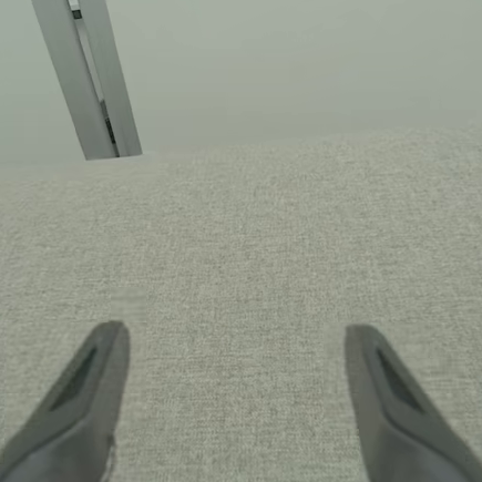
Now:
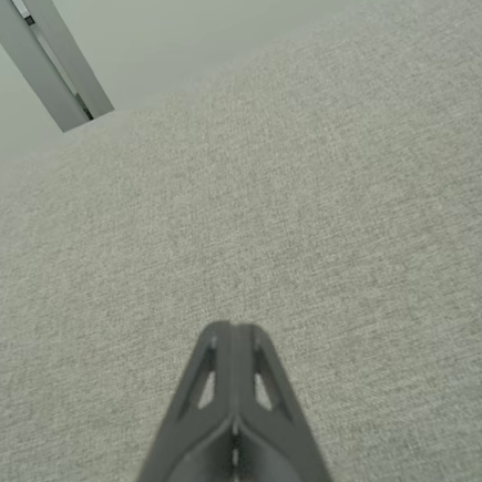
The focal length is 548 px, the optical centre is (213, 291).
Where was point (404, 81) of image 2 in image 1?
[453, 237]
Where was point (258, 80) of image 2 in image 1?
[304, 181]
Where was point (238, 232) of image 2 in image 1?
[262, 349]
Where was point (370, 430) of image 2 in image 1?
out of view
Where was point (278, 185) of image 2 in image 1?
[311, 310]
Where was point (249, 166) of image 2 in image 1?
[284, 277]
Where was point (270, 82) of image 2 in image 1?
[317, 189]
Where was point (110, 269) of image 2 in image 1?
hidden
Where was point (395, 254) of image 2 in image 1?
hidden
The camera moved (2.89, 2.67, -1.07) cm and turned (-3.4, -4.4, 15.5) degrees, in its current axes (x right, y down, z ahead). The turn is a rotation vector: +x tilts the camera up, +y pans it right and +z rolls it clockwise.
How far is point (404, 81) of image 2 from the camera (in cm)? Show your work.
In image 1: (453, 237)
Lens distortion: small
With the camera's turn undone = (453, 237) rotated by (3.4, 4.4, -15.5) degrees = (478, 130)
Shift in x = 478 - 404 = 74 px
Pixels from centre = 478 - 213 = 265 px
Depth = (focal length × move right - pixels from centre × move ahead) / shift = (548 × 2.89 - 265 × (-1.07)) / 74 = (1583.72 - (-283.55)) / 74 = 1867.27 / 74 = 25.2 cm
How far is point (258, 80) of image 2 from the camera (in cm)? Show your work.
In image 1: (304, 181)
Lens distortion: small
With the camera's turn undone = (304, 181) rotated by (3.4, 4.4, -15.5) degrees = (311, 119)
Shift in x = 311 - 258 = 53 px
Pixels from centre = 311 - 213 = 98 px
Depth = (focal length × move right - pixels from centre × move ahead) / shift = (548 × 2.89 - 98 × (-1.07)) / 53 = (1583.72 - (-104.86)) / 53 = 1688.58 / 53 = 31.9 cm
